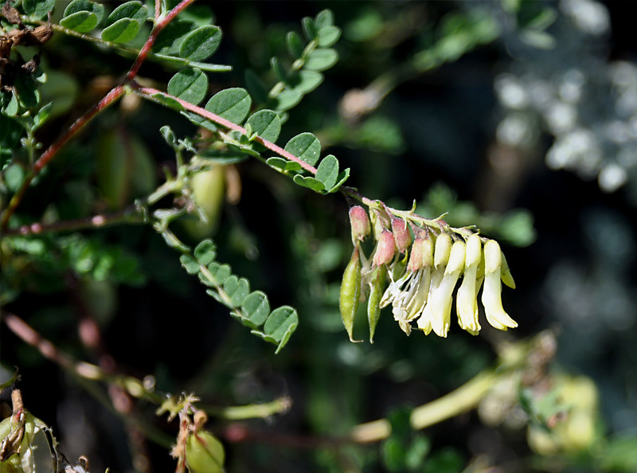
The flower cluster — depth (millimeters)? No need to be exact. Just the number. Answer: 152
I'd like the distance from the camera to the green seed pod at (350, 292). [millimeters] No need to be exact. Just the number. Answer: 156
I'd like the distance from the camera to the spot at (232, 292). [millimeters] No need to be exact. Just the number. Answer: 171
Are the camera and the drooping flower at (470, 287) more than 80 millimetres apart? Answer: yes
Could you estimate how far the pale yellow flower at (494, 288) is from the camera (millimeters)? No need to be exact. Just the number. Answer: 152
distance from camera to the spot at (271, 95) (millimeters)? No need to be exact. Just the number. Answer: 193
